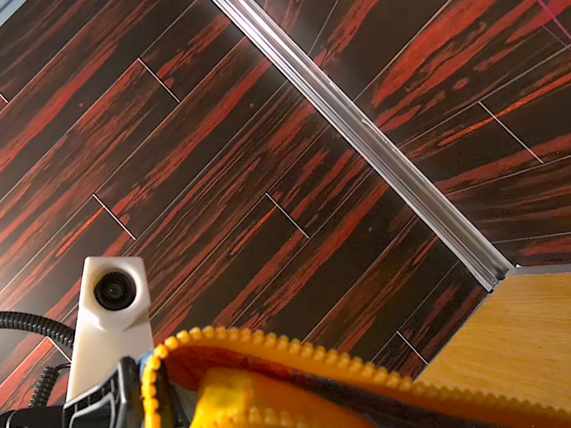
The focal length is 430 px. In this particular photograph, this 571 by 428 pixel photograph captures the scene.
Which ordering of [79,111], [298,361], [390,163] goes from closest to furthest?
[298,361]
[79,111]
[390,163]

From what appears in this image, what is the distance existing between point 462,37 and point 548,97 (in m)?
0.112

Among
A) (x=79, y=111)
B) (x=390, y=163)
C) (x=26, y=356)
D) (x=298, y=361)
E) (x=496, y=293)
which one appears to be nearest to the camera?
(x=298, y=361)

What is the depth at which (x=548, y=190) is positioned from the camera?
69.0cm

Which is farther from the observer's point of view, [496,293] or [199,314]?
[496,293]

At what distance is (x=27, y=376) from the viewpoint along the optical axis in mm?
651

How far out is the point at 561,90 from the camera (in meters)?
0.570

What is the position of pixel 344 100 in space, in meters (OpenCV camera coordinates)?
(0.093, -0.185, 0.849)

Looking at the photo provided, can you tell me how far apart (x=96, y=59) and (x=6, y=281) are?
1.391ft

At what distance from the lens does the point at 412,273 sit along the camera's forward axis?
2.872 ft

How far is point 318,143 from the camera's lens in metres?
0.866

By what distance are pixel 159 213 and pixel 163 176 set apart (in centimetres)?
6.6

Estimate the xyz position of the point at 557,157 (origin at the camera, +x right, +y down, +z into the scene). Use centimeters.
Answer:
(31.8, -5.9, 64.2)

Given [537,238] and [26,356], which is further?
[537,238]

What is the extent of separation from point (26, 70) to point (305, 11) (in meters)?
0.503

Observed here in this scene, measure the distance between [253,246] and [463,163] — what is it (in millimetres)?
347

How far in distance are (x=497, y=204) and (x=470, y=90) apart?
8.22 inches

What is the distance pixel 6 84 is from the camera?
28.44 inches

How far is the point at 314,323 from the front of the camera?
811 millimetres

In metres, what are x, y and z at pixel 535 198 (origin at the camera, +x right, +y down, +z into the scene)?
(0.336, -0.013, 0.722)

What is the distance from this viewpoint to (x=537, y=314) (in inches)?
27.38

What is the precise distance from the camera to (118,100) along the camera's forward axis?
0.774 metres
